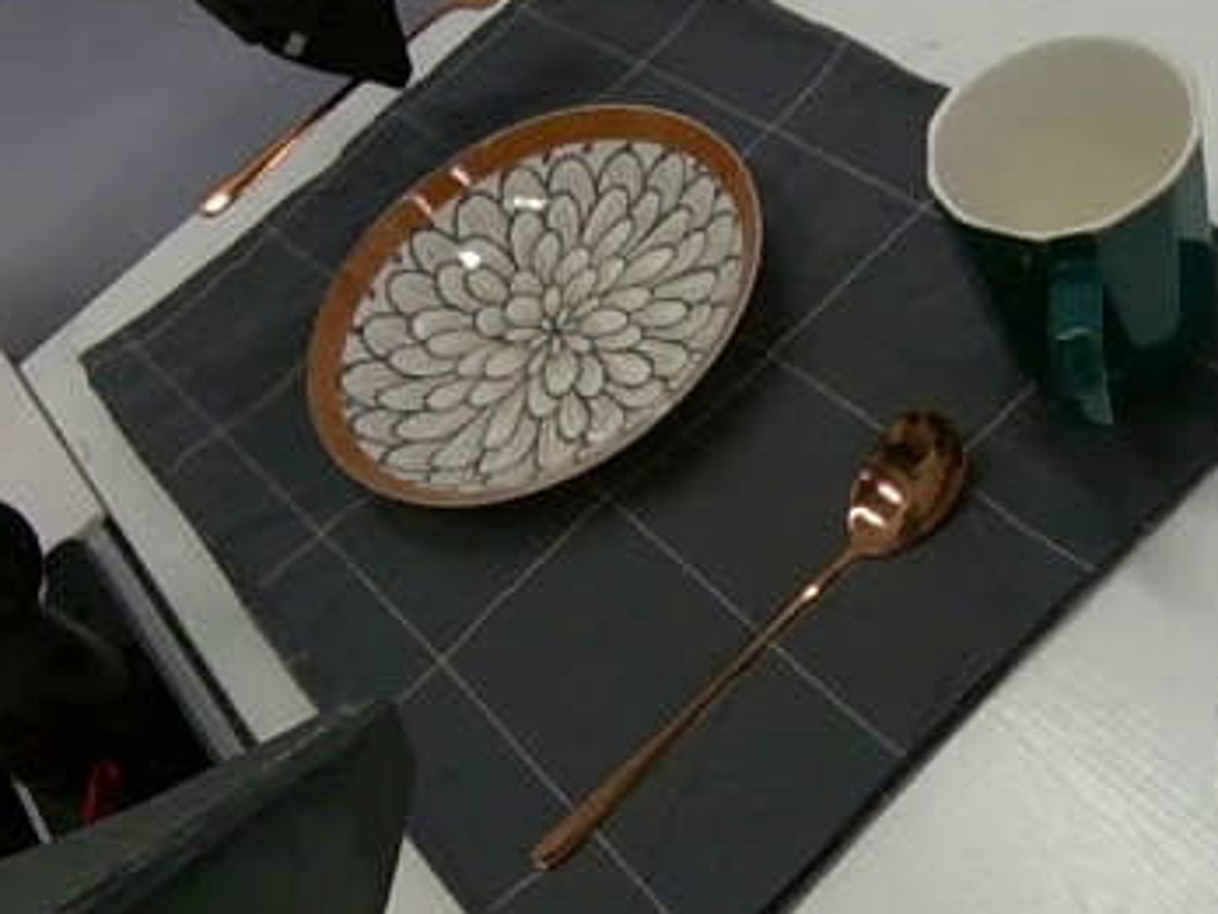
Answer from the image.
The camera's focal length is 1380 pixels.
Using clock directions with 12 straight ahead, is the mug nearer 9 o'clock or 3 o'clock for someone in front of the camera facing it?
9 o'clock
If a gripper carried one of them right in front of its camera, which would leave less of the scene visible, the mug or the plate at pixel 530,309?
the plate
When carrying the plate at pixel 530,309 past obstacles, does the arm need more clearance than with the mug?
yes
